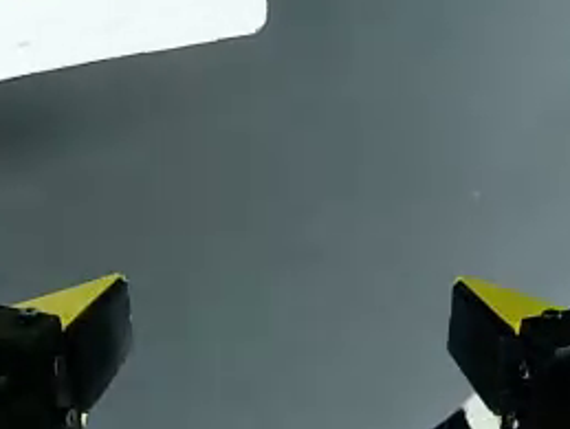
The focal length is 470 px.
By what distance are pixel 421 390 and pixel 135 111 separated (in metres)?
0.407

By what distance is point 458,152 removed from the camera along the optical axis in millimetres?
395

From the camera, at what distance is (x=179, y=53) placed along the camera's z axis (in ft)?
0.853

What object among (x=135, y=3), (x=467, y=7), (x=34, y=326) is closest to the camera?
(x=34, y=326)

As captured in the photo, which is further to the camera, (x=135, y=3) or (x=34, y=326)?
(x=135, y=3)

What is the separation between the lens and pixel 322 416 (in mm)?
408

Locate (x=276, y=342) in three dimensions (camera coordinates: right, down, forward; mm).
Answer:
(-7, 100, 355)

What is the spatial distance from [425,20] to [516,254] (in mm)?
295

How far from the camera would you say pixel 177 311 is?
308mm

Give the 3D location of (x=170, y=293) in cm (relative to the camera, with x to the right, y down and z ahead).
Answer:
(-7.5, 5.4, 30.2)

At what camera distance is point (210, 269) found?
31.1cm

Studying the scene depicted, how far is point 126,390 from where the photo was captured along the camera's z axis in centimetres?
30.8

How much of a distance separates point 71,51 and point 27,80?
0.067 meters

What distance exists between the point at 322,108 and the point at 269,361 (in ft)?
0.653

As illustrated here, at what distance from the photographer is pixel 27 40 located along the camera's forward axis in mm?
168

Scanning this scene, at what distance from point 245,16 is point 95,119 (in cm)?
10.6

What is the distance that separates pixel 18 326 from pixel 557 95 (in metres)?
0.551

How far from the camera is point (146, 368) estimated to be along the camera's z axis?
1.015ft

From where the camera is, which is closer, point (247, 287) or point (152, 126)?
point (152, 126)

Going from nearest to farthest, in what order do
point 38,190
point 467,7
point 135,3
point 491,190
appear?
point 135,3, point 38,190, point 467,7, point 491,190

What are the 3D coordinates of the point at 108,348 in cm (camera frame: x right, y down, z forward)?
(-4.1, 3.3, 10.2)

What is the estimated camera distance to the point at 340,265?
0.363 metres

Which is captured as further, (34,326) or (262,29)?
(262,29)
